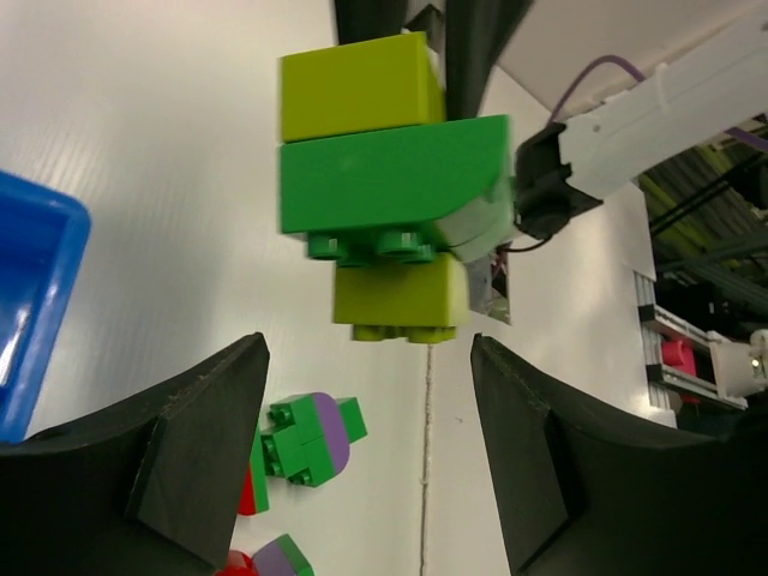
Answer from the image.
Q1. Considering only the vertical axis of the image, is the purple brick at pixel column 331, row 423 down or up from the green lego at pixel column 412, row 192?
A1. Down.

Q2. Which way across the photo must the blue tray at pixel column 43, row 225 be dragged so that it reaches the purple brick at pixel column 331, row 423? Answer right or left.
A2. Right.

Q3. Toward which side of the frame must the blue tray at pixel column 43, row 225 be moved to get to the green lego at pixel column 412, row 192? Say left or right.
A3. Right.

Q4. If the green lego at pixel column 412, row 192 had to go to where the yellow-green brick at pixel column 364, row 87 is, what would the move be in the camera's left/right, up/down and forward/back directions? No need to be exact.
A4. 9 mm to the left / 22 mm up / 4 mm forward.

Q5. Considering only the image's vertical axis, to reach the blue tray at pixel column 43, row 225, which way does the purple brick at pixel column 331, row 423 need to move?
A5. Up.

